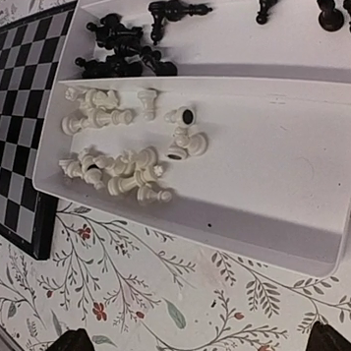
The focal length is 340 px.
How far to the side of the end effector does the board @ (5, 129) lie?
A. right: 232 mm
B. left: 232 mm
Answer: B. left: 232 mm
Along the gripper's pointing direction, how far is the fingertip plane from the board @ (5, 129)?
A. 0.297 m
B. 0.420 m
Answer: A. 0.297 m
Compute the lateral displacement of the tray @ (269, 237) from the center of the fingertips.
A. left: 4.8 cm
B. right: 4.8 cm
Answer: B. right: 4.8 cm
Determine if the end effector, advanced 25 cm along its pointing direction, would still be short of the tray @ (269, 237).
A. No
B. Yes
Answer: A. No
